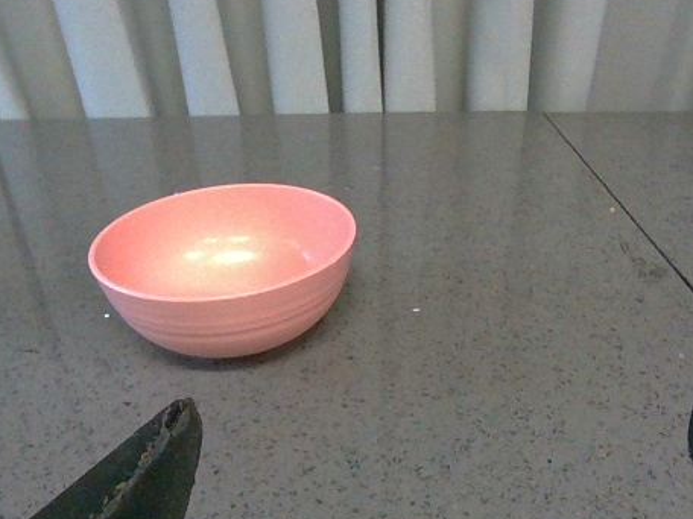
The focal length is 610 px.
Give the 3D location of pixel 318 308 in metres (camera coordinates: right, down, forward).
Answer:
(-0.014, 0.025, 0.300)

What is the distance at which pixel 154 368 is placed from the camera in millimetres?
315

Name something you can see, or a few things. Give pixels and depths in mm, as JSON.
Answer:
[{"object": "bowl", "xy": [224, 269], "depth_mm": 382}]

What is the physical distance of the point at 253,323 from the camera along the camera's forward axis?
27.7 cm

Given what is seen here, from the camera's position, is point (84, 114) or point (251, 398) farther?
point (84, 114)

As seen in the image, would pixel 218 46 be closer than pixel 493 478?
No

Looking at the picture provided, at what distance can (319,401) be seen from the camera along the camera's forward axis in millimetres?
287

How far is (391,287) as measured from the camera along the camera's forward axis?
375mm

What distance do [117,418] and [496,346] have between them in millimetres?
190

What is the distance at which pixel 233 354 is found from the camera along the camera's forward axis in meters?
0.295

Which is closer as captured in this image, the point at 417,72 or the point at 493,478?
the point at 493,478

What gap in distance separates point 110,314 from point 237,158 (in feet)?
0.896

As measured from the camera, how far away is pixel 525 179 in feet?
1.716

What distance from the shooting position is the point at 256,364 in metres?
0.314

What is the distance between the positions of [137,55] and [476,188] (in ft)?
1.465

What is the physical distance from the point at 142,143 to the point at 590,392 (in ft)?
1.722

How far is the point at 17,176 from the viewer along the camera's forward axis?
576 mm

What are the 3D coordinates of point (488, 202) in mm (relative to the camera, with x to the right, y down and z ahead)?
(114, -46, 483)
